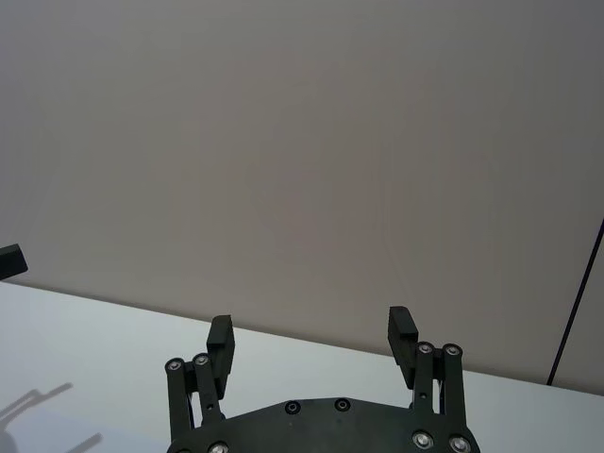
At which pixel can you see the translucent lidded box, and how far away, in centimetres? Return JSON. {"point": null, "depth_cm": null}
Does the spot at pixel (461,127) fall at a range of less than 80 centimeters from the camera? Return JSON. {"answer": true}
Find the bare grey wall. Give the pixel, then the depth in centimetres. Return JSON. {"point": [283, 142], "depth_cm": 38.4}
